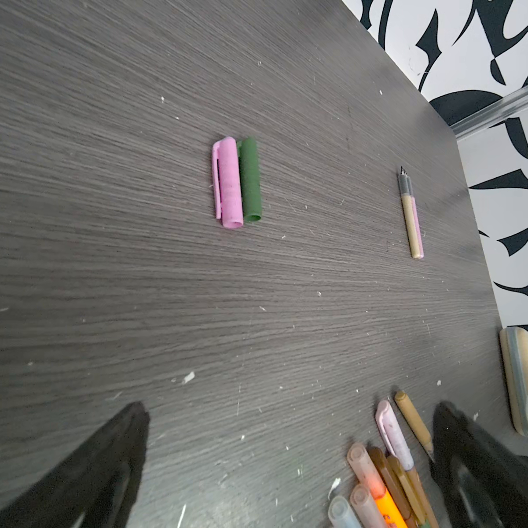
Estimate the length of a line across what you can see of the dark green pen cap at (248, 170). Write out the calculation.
Physical span: about 5.8 cm
Endpoints: (246, 137), (253, 221)
Span in pixels = sqrt((253 - 246)^2 + (221 - 137)^2) = 84 px
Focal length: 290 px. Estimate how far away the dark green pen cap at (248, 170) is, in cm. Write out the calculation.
Depth = focal length * physical span / span in pixels = 290 * 5.8 / 84 = 20.0 cm
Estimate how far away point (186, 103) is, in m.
0.196
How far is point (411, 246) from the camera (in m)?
0.389
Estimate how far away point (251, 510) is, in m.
0.163
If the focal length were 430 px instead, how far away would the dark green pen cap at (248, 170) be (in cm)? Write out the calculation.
Depth = focal length * physical span / span in pixels = 430 * 5.8 / 84 = 29.7 cm
